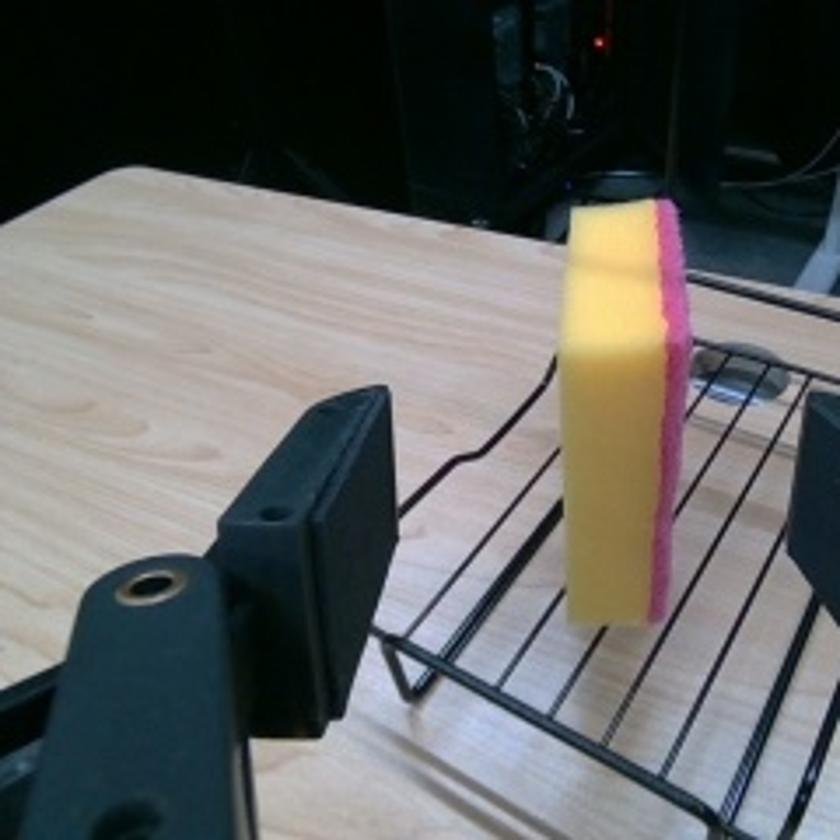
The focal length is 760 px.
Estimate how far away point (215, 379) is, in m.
0.41
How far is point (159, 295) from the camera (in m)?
0.47
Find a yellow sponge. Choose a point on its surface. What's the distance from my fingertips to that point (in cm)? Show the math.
Where the fingertips would meet: pixel (590, 478), depth ≈ 11.2 cm
Yellow sponge: pixel (628, 323), depth ≈ 17.0 cm
Forward = object depth - fingertip depth = 17.0 - 11.2 = 5.8 cm
Right of the fingertips ≈ 1.3 cm
Down from the fingertips ≈ -3.0 cm
Distance = √(forward² + right² + down²) = √(5.8² + 1.3² + (-3.0)²) = 6.7 cm
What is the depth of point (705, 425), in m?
0.35
